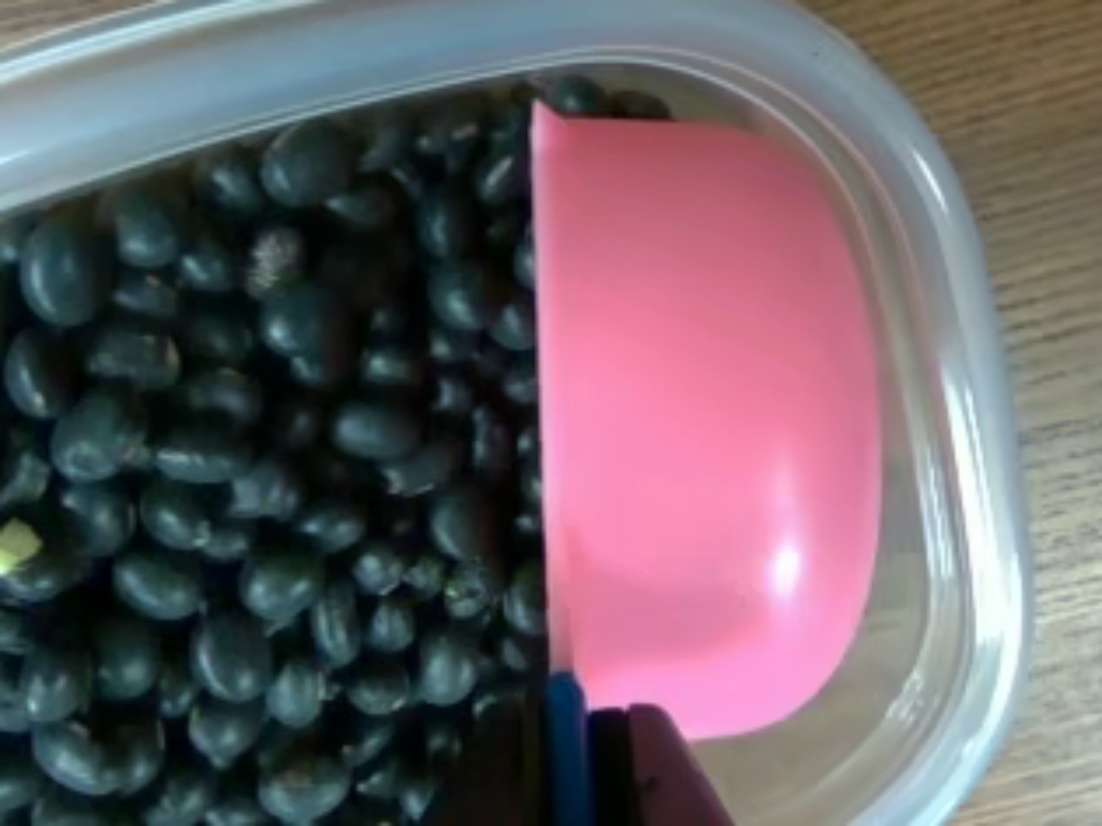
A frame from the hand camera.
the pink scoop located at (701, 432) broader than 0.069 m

No

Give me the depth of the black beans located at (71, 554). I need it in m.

About 0.126 m.

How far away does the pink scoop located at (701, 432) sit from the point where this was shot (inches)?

I'd say 4.5 in.

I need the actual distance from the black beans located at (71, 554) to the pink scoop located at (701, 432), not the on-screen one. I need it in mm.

Just about 71 mm.

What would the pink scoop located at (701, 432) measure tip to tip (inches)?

I'd put the pink scoop located at (701, 432) at 2.6 in.

